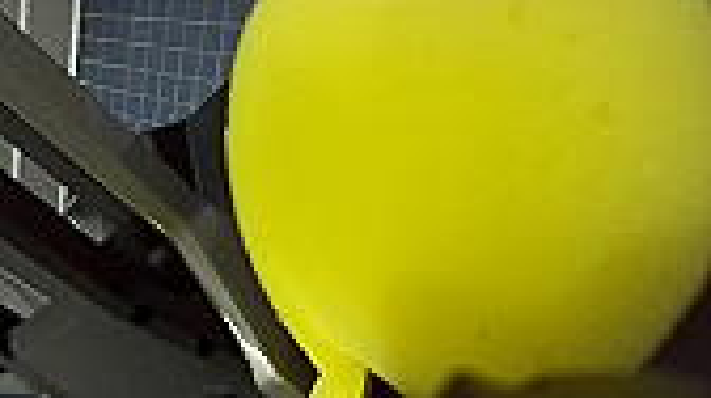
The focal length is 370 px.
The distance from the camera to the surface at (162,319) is 17 cm.
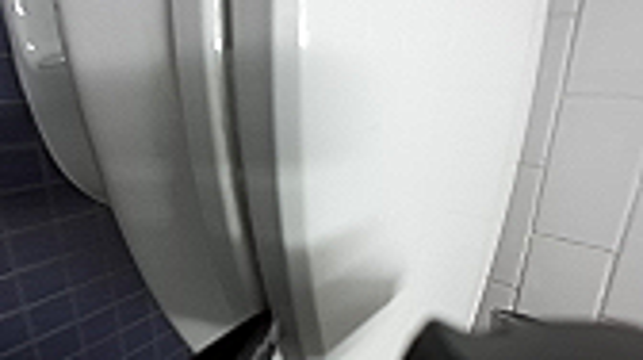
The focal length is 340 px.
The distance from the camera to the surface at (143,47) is 10 cm.
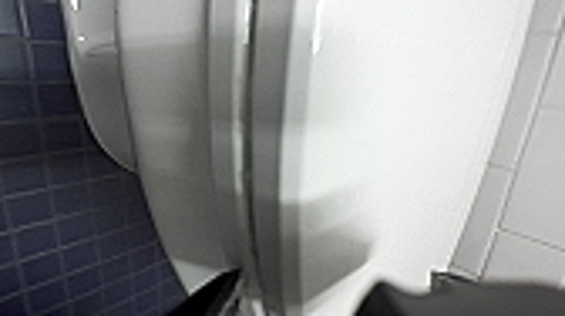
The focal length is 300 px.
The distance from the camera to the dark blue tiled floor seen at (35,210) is 44 cm.
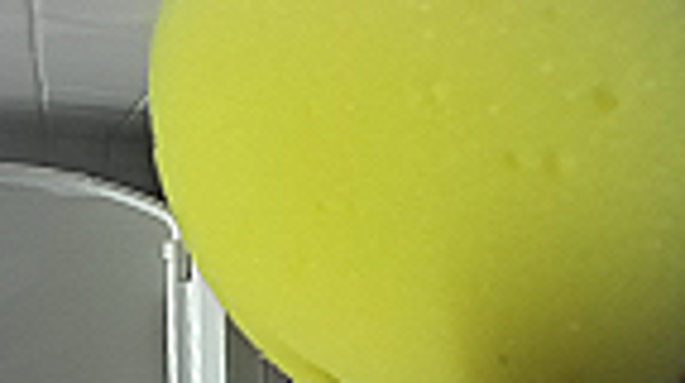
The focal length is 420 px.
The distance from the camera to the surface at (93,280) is 42 cm.
